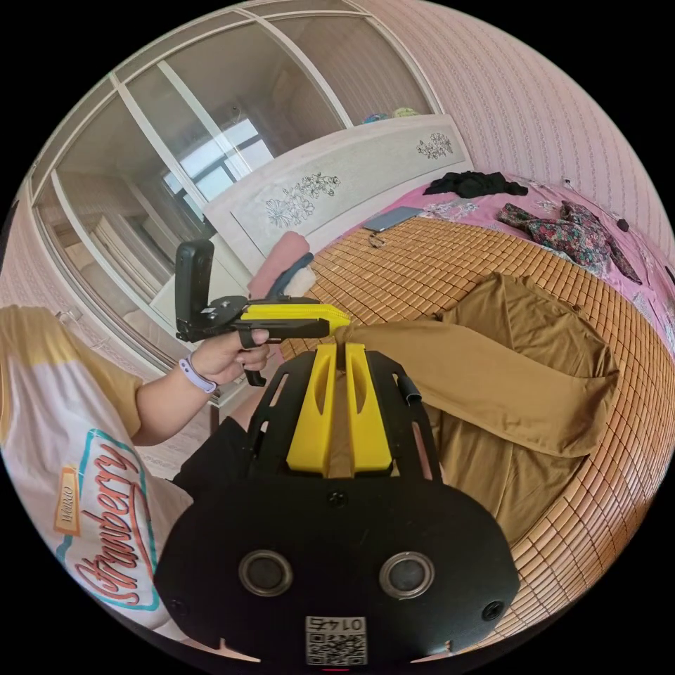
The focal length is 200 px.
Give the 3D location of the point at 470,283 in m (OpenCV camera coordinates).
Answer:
(0.331, -0.148, 0.406)

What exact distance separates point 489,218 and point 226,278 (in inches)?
52.34

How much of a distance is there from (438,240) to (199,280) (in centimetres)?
70.8

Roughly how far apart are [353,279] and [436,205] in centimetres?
67.7

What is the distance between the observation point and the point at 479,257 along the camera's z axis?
17.49 inches

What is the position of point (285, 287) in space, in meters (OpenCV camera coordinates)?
(-0.191, -0.215, 0.712)

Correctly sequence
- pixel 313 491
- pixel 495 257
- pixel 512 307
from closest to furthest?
pixel 313 491 < pixel 512 307 < pixel 495 257

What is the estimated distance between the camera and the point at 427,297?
447 mm

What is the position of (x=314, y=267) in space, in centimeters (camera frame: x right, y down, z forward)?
(-9.6, -34.6, 85.1)

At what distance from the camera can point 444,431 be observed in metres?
0.260

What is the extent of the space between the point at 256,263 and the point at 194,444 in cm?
116.6

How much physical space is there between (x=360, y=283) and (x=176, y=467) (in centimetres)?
128.4

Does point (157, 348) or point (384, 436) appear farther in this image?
point (157, 348)

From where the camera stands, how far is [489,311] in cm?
34.3

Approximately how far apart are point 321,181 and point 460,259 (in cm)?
77.8

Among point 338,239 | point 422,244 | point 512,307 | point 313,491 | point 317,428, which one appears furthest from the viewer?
point 338,239

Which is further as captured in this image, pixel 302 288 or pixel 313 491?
pixel 302 288

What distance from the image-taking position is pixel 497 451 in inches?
7.92

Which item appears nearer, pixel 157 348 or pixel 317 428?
pixel 317 428

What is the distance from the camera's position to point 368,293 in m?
0.559

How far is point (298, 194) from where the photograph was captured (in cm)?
78.8

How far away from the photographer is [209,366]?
0.217m

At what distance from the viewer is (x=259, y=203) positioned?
75.4 cm
